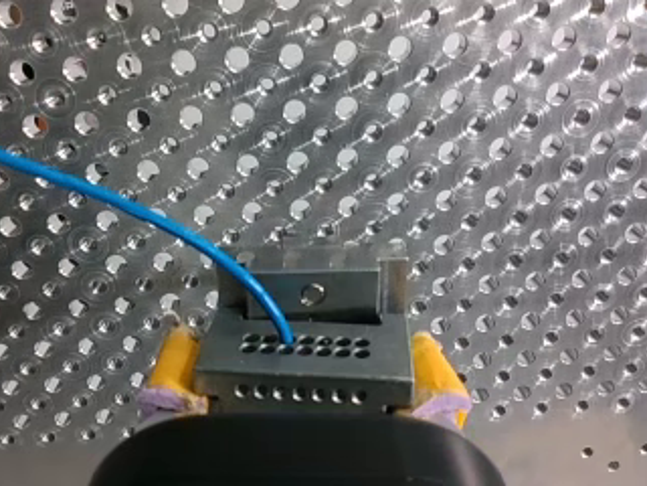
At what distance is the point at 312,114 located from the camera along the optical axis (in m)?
0.239

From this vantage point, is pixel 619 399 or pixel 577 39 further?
pixel 619 399

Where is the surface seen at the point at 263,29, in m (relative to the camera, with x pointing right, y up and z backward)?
(-0.022, 0.078, -0.225)

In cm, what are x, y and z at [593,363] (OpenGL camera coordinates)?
(12.8, -5.8, -29.7)

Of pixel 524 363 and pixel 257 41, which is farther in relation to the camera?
pixel 524 363

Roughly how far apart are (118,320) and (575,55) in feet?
0.714

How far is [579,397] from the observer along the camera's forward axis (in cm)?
30.6

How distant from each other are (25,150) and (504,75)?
0.189 m

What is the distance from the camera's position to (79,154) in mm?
238

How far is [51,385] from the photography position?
11.16 inches

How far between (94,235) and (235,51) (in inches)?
3.83

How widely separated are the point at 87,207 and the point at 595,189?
21.1 centimetres

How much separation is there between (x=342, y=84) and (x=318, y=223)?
2.29 inches

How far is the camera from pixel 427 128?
246mm

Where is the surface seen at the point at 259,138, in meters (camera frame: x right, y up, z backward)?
(-0.025, 0.041, -0.241)

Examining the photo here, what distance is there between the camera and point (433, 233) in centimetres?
26.4

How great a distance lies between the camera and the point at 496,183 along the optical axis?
0.256 m

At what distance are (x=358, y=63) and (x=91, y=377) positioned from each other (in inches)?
7.37

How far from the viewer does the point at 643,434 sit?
31.7 centimetres

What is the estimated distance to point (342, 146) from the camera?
0.806ft
